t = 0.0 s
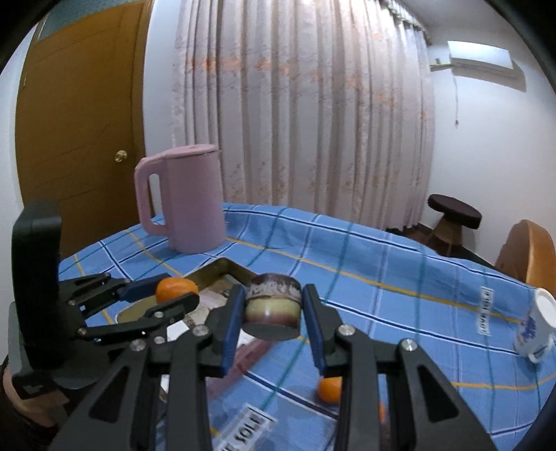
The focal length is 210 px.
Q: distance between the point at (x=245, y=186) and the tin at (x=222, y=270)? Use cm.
roughly 80.4 centimeters
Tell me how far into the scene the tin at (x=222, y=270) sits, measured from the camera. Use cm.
roughly 34.6 centimeters
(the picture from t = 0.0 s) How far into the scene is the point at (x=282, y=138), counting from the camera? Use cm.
roughly 110.2 centimeters
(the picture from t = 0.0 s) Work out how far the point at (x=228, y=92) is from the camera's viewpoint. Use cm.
roughly 83.5 centimeters
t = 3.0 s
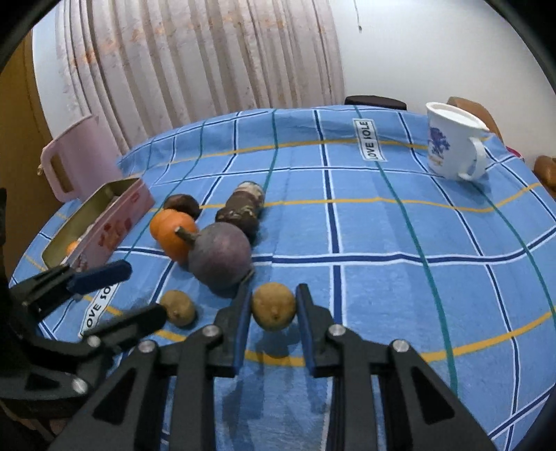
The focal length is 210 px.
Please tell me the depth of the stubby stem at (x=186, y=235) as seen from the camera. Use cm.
roughly 14.1 centimeters
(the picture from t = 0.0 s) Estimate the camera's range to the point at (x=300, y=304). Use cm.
roughly 11.0 centimeters
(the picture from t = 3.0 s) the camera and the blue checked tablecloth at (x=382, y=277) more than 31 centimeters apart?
nope
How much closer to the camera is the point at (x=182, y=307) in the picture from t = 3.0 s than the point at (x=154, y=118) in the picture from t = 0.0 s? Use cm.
67.1 centimeters
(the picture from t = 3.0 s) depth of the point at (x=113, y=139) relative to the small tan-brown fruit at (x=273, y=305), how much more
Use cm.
roughly 64.0 centimeters
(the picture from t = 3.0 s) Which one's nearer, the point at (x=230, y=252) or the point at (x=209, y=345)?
the point at (x=209, y=345)
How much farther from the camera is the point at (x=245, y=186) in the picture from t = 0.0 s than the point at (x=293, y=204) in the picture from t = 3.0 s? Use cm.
85.6 centimeters
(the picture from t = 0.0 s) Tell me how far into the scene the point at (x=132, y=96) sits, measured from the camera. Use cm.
roughly 70.0 centimeters
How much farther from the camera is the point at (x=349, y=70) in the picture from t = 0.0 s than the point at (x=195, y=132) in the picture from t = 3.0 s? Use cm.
57.7 centimeters
